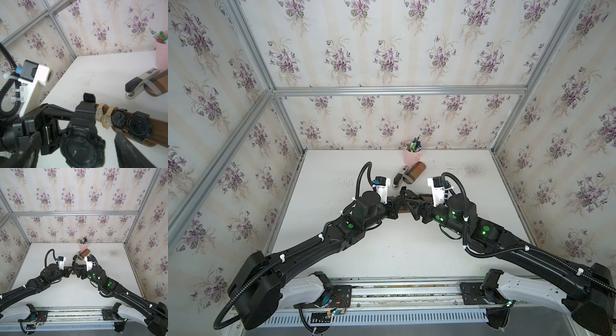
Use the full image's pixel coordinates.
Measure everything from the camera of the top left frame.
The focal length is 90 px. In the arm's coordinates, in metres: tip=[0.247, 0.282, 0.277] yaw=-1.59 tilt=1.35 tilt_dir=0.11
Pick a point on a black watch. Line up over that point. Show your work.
Black watch: pixel (78, 146)
Spot straight below the gripper: (79, 139)
Gap right in the image ≈ -0.005 m
Gap up in the image ≈ -0.003 m
Image right, in the arm's axes = (cos(yaw), sin(yaw)) = (cos(-1.59), sin(-1.59)) = (-0.019, -1.000)
Image up, in the arm's axes = (-sin(yaw), cos(yaw)) = (1.000, -0.019)
Move = gap right × image right + gap up × image up = -0.005 × (-0.019, -1.000) + (-0.003) × (1.000, -0.019) = (-0.003, 0.005) m
New position = tip + move = (0.247, 0.282) + (-0.003, 0.005) = (0.244, 0.287) m
Length of the move = √((-0.003)² + 0.005²) = 0.006 m
Lined up before moving (within 0.02 m)? 0.006 < 0.02, so yes
